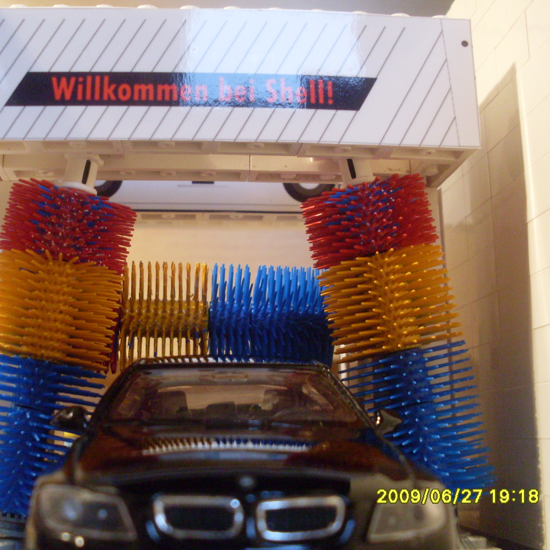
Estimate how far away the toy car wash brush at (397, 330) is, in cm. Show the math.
Opposite edges: (376, 179), (451, 487)
Physical span parallel to the image plane ≈ 6.0 cm
Apparent span = √((451 - 376)² + (487 - 179)²) = 317 px
Focal length ≈ 800 px
Depth = focal length × physical span / apparent span = 800 × 6.0 / 317 = 15.1 cm
